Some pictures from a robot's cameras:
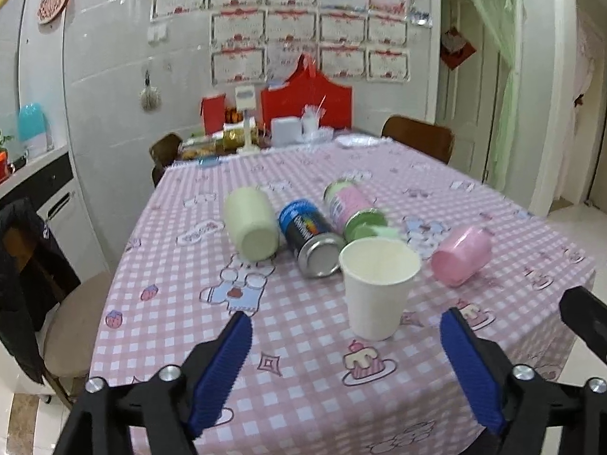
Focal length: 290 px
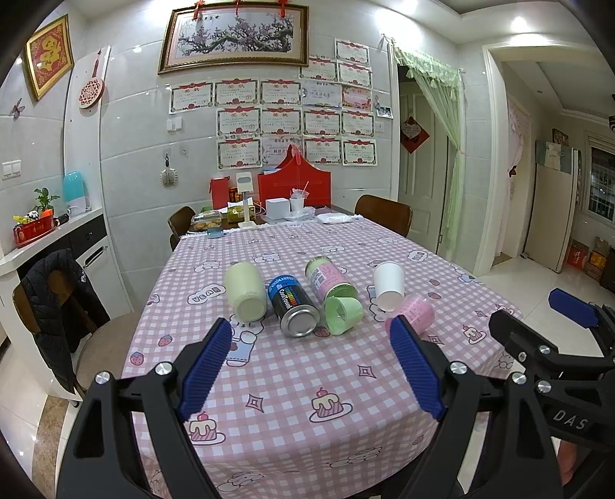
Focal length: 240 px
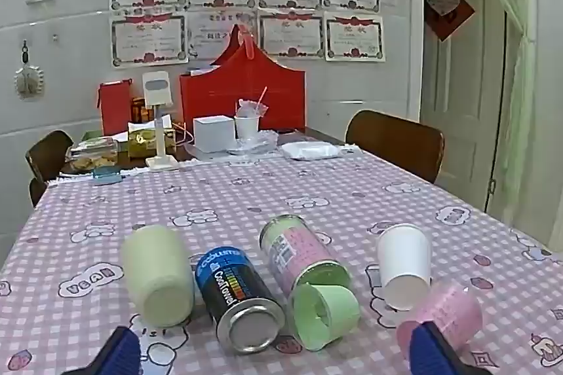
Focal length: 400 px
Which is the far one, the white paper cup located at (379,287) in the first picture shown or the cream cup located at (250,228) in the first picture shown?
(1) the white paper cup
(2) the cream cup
2
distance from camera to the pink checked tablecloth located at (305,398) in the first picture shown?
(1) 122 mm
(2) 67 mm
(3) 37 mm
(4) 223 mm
4
